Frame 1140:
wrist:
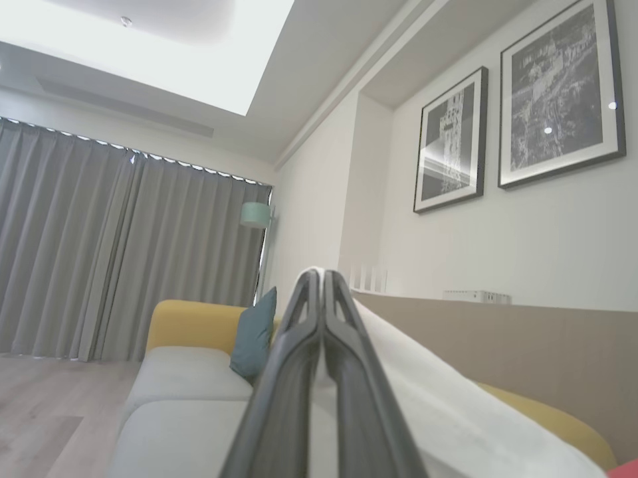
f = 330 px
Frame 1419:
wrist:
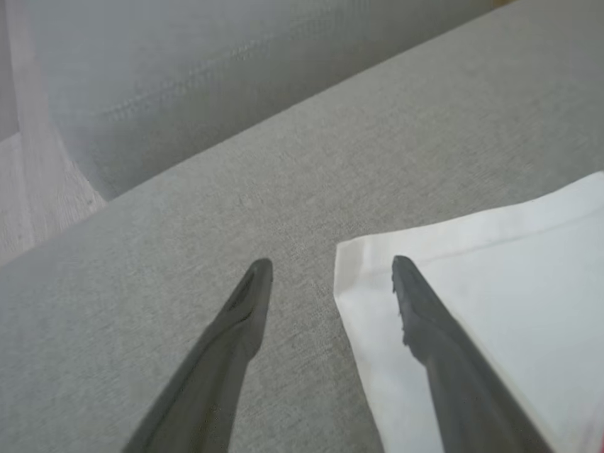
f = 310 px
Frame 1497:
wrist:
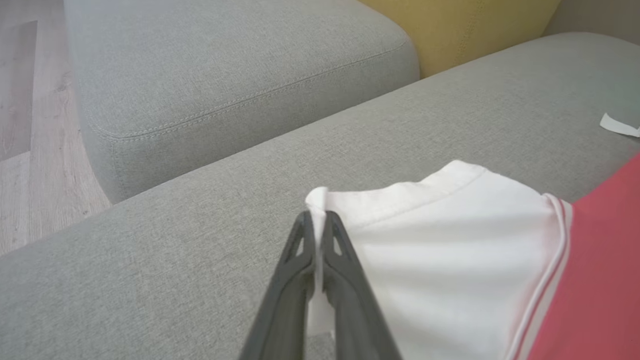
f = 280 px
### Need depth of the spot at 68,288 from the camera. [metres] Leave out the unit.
0.18

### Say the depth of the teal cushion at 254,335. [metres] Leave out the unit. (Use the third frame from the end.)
1.70

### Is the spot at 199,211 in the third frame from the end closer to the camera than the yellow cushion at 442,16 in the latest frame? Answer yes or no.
no

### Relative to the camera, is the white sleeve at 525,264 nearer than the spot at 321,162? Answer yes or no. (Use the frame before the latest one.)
yes

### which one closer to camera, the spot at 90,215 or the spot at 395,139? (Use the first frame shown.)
spot at 395,139

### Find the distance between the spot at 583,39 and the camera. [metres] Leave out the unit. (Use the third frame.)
0.46

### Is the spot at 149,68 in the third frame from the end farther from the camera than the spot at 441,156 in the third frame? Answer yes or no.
yes

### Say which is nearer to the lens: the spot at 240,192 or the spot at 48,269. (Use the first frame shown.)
spot at 48,269

